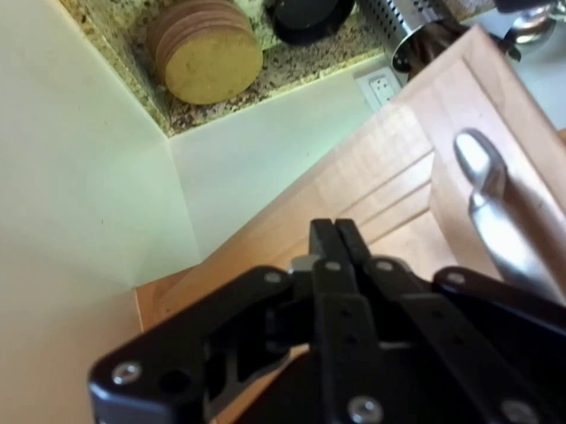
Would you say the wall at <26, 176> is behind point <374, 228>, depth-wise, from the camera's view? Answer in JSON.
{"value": true}
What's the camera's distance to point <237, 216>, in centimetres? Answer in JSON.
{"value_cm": 77.1}
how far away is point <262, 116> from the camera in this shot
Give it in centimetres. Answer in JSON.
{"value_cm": 84.0}
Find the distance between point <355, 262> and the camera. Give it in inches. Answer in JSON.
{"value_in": 5.5}
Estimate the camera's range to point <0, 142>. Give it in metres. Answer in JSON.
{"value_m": 0.308}
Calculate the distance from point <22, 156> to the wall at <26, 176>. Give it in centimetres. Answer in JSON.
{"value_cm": 1.8}
